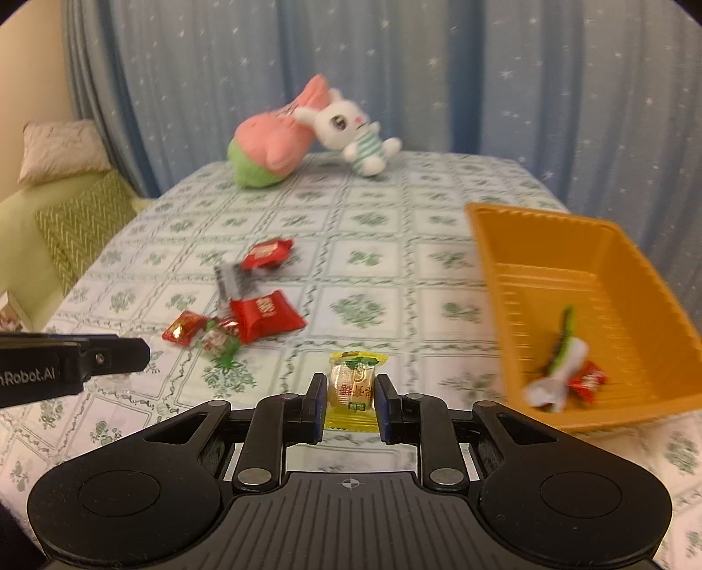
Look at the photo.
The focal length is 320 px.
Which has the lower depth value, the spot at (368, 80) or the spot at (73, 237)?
The spot at (368, 80)

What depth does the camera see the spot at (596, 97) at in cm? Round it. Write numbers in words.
Fifty-one centimetres

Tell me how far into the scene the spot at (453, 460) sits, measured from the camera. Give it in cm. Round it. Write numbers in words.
Six centimetres

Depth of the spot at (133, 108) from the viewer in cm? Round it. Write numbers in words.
Ninety-six centimetres

